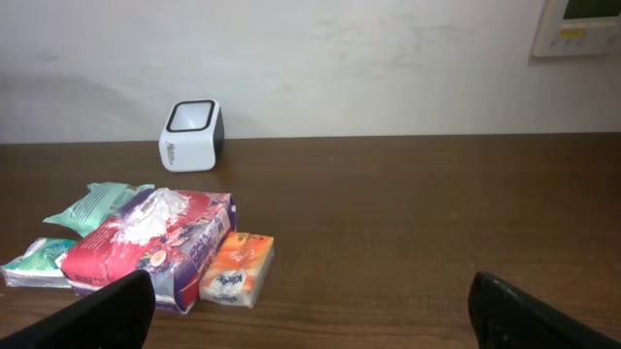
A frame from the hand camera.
greater camera distance (the spot at pixel (494, 32), the spot at pixel (138, 215)) = The spot at pixel (494, 32)
the spot at pixel (59, 284) z-depth = 305mm
the spot at pixel (472, 53) observed depth = 540mm
